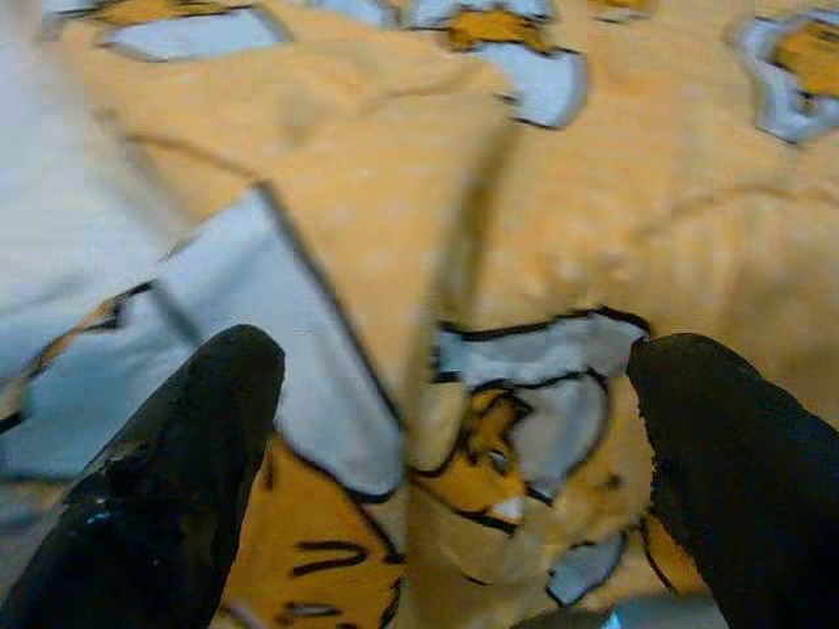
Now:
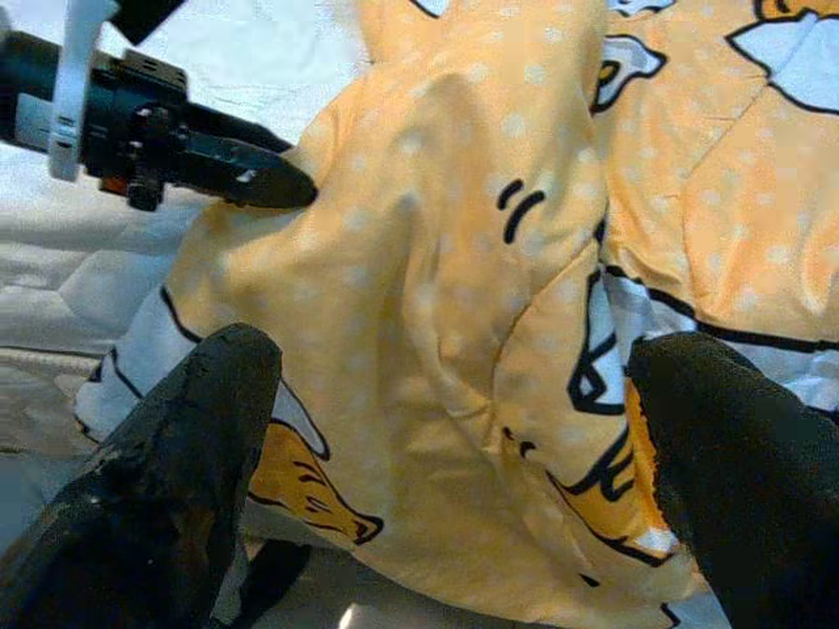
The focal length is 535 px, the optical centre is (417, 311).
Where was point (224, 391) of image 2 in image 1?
on the gripper
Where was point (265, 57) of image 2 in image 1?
out of view
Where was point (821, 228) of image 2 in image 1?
[528, 227]
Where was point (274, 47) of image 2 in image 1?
out of view
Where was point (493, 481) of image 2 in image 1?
hidden
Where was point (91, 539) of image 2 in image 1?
on the gripper
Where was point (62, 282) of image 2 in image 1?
out of view
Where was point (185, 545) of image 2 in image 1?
on the gripper
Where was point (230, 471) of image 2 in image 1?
on the gripper
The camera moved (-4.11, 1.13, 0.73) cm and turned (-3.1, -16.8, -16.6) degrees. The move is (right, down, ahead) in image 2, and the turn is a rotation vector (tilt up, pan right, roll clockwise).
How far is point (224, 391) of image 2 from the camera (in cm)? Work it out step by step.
In image 1: it moves with the camera, so can't triangulate
Depth by eye ≈ 7.9 cm
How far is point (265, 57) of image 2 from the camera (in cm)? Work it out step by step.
In image 1: out of view, so can't triangulate
Depth by eye ≈ 41.4 cm
